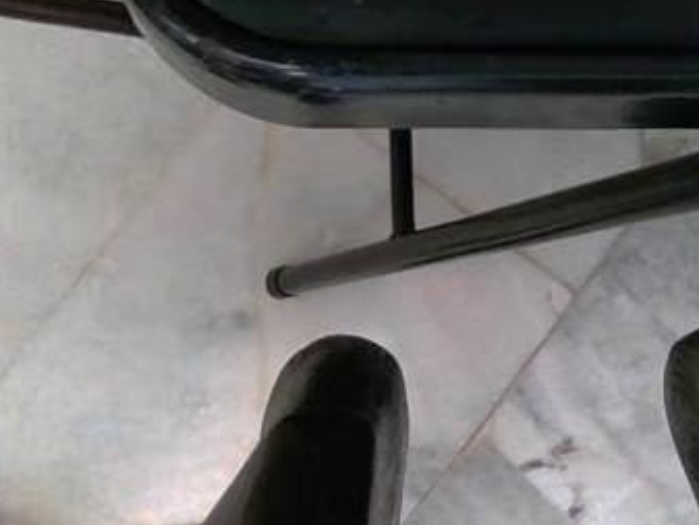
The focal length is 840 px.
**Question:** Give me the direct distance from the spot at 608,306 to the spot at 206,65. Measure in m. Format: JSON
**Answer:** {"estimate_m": 0.483}

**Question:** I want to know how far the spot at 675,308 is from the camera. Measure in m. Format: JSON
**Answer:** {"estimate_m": 0.660}

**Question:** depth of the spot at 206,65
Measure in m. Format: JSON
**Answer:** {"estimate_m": 0.261}

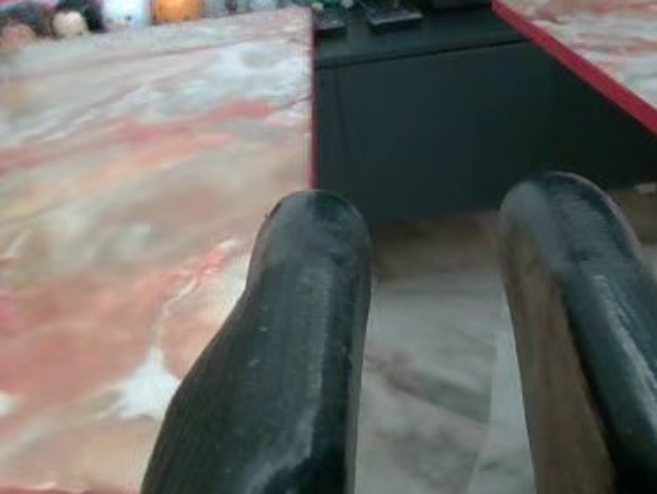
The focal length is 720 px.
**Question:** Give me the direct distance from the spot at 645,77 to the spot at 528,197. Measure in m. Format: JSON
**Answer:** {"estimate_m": 0.473}

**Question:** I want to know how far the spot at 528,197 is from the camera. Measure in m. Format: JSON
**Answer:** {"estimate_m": 0.095}

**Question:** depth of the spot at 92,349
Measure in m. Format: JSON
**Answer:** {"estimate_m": 0.325}

